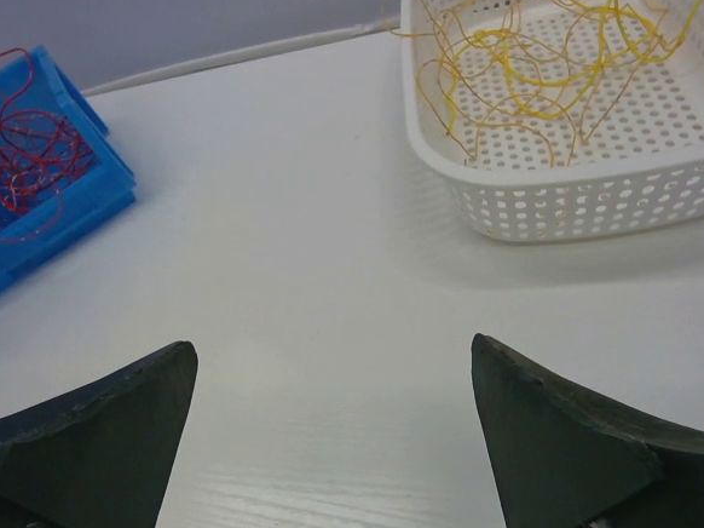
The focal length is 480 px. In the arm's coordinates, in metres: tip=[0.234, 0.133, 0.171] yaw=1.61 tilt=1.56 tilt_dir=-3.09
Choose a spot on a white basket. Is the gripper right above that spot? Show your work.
White basket: pixel (656, 165)
Spot straight below the gripper: (429, 491)
Offset right in the image ~ 0.149 m
Offset up in the image ~ 0.125 m
Image right, in the arm's axes = (cos(yaw), sin(yaw)) = (cos(1.61), sin(1.61)) = (-0.039, 0.999)
Image up, in the arm's axes = (-sin(yaw), cos(yaw)) = (-0.999, -0.039)
Move = offset right * image right + offset up * image up = 0.149 * (-0.039, 0.999) + 0.125 * (-0.999, -0.039) = (-0.131, 0.144) m
Target = tip + move = (0.234, 0.133) + (-0.131, 0.144) = (0.103, 0.277) m
Length of the move = sqrt((-0.131)**2 + 0.144**2) = 0.195 m
Lined up (within 0.02 m)? 0.195 >= 0.02, so no
